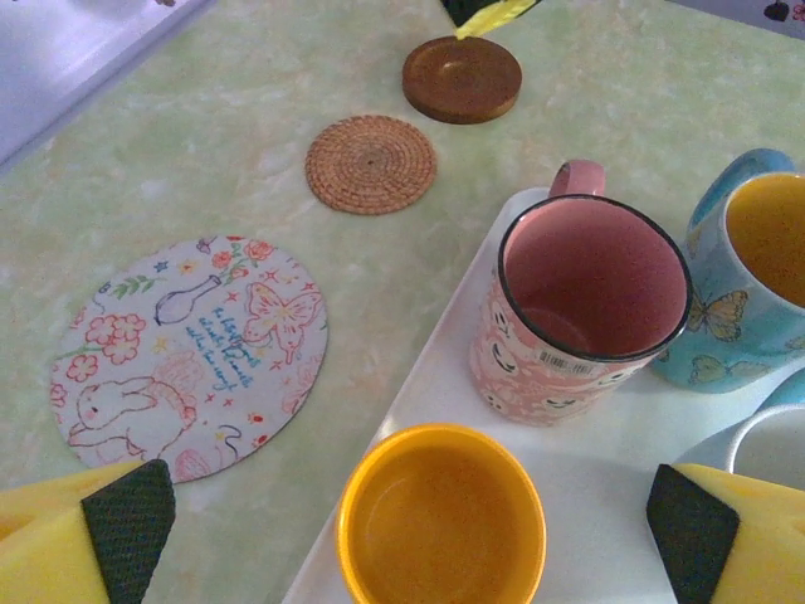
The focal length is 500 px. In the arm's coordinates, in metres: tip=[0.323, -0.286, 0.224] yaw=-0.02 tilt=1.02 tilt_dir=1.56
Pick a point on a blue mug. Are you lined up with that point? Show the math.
Blue mug: at (767, 239)
Going straight down, the gripper lands at: (413, 535)
Gap right in the picture ≈ 0.195 m
Gap up in the picture ≈ 0.146 m
Picture right, in the arm's axes = (cos(yaw), sin(yaw)) = (cos(-0.02), sin(-0.02)) = (1.000, -0.020)
Picture up, in the arm's axes = (-sin(yaw), cos(yaw)) = (0.020, 1.000)
Move = gap right × picture right + gap up × picture up = 0.195 × (1.000, -0.020) + 0.146 × (0.020, 1.000) = (0.198, 0.142) m
Goal = tip + move = (0.323, -0.286) + (0.198, 0.142) = (0.521, -0.144) m
Distance to move = √(0.198² + 0.142²) = 0.244 m
Lined up (within 0.02 m)? 0.244 ≥ 0.02, so no
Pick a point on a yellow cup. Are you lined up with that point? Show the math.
Yellow cup: at (440, 503)
Going straight down, the gripper lands at: (413, 535)
Gap right in the picture ≈ 0.015 m
Gap up in the picture ≈ 0.016 m
Picture right, in the arm's axes = (cos(yaw), sin(yaw)) = (cos(-0.02), sin(-0.02)) = (1.000, -0.020)
Picture up, in the arm's axes = (-sin(yaw), cos(yaw)) = (0.020, 1.000)
Move = gap right × picture right + gap up × picture up = 0.015 × (1.000, -0.020) + 0.016 × (0.020, 1.000) = (0.015, 0.016) m
Goal = tip + move = (0.323, -0.286) + (0.015, 0.016) = (0.338, -0.270) m
Distance to move = √(0.015² + 0.016²) = 0.022 m
Lined up (within 0.02 m)? 0.022 ≥ 0.02, so no
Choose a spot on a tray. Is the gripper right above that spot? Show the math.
Tray: at (591, 492)
Going straight down, the gripper lands at: (413, 535)
Gap right in the picture ≈ 0.104 m
Gap up in the picture ≈ 0.025 m
Picture right, in the arm's axes = (cos(yaw), sin(yaw)) = (cos(-0.02), sin(-0.02)) = (1.000, -0.020)
Picture up, in the arm's axes = (-sin(yaw), cos(yaw)) = (0.020, 1.000)
Move = gap right × picture right + gap up × picture up = 0.104 × (1.000, -0.020) + 0.025 × (0.020, 1.000) = (0.104, 0.023) m
Goal = tip + move = (0.323, -0.286) + (0.104, 0.023) = (0.427, -0.263) m
Distance to move = √(0.104² + 0.023²) = 0.107 m
Lined up (within 0.02 m)? 0.107 ≥ 0.02, so no
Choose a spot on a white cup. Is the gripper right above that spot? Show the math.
White cup: at (767, 441)
Going straight down, the gripper lands at: (413, 535)
Gap right in the picture ≈ 0.160 m
Gap up in the picture ≈ 0.036 m
Picture right, in the arm's axes = (cos(yaw), sin(yaw)) = (cos(-0.02), sin(-0.02)) = (1.000, -0.020)
Picture up, in the arm's axes = (-sin(yaw), cos(yaw)) = (0.020, 1.000)
Move = gap right × picture right + gap up × picture up = 0.160 × (1.000, -0.020) + 0.036 × (0.020, 1.000) = (0.161, 0.033) m
Goal = tip + move = (0.323, -0.286) + (0.161, 0.033) = (0.484, -0.253) m
Distance to move = √(0.161² + 0.033²) = 0.164 m
Lined up (within 0.02 m)? 0.164 ≥ 0.02, so no
